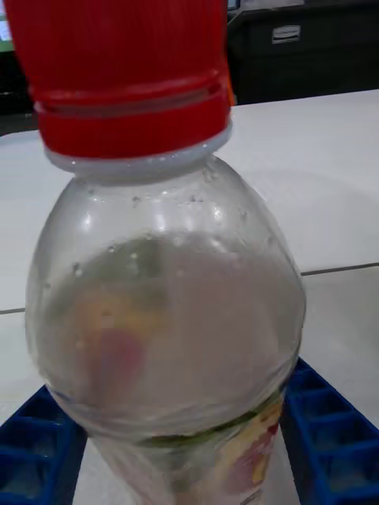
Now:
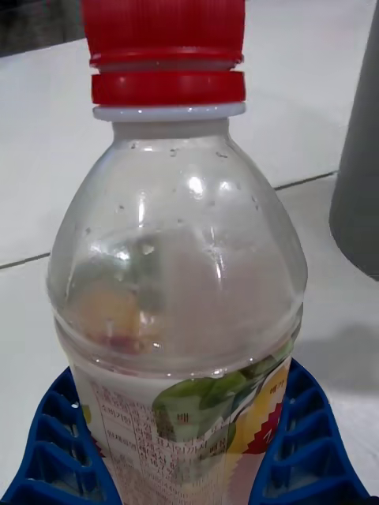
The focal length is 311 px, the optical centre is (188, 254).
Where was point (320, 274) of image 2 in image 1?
[367, 395]
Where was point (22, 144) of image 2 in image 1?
[53, 195]
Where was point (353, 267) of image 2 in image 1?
out of view
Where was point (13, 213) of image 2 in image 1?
[16, 258]
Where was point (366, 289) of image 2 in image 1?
out of view
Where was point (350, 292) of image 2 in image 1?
out of view
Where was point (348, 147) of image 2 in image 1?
out of view
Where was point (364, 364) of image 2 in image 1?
out of view
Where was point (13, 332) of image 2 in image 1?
out of view
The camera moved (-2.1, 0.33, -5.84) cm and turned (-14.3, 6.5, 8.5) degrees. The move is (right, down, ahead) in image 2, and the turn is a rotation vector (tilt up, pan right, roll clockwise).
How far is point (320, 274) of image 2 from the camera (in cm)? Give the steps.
In image 1: (367, 395)
Lens distortion: small
Corrected for the turn = (367, 395) rotated by (14.3, -6.5, -8.5) degrees = (324, 283)
Shift in y = 283 - 274 = 9 px, too small to triangulate
Depth ≈ 28.4 cm
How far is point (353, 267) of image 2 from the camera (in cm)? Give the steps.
In image 1: out of view, so can't triangulate
Depth ≈ 28.4 cm
